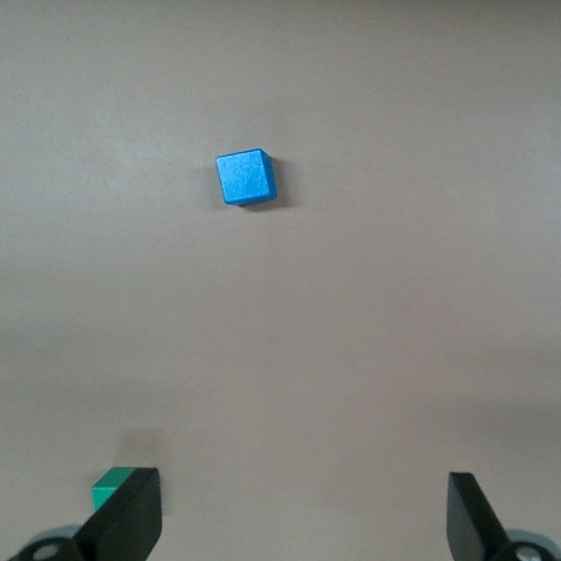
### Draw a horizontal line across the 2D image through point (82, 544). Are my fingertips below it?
No.

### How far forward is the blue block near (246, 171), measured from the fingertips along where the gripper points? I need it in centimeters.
36.3 centimeters.

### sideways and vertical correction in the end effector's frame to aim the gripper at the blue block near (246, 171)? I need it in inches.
3.3 inches left / 6.2 inches up.

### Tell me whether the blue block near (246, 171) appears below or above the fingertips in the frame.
Above.

